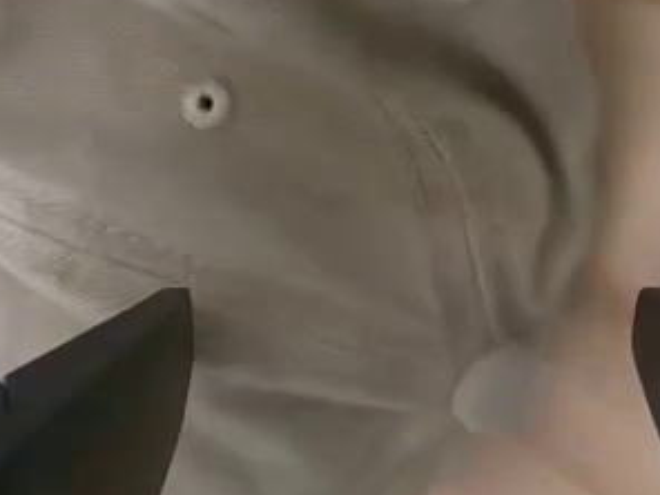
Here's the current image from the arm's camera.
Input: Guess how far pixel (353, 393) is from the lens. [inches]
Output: 4.7 inches
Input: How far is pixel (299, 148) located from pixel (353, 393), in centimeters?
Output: 4.2 centimeters
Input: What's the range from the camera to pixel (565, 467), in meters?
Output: 0.146 meters
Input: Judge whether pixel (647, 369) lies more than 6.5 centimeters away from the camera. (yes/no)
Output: yes
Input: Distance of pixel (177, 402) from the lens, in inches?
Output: 3.9 inches
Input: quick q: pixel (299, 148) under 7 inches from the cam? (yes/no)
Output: yes
